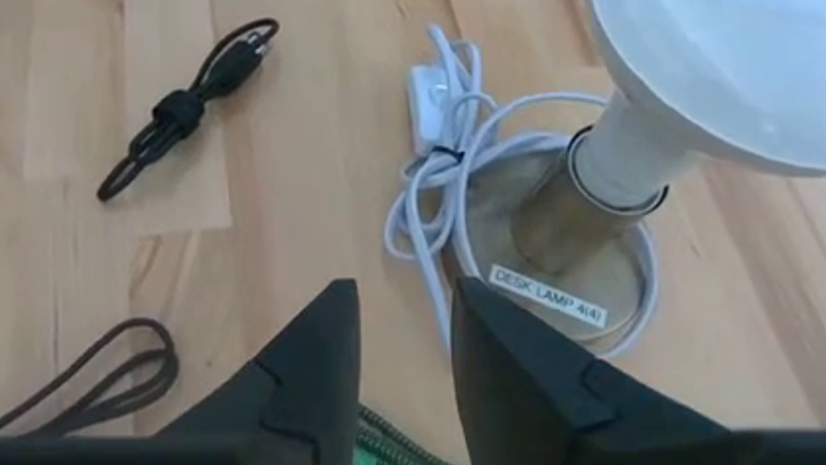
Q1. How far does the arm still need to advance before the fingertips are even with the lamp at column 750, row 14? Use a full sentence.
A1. Only counting the approach direction, the lamp at column 750, row 14 is forward of the fingertip plane by 2.5 inches.

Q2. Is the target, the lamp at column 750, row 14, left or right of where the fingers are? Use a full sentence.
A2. To reach the lamp at column 750, row 14, the hand has to go right.

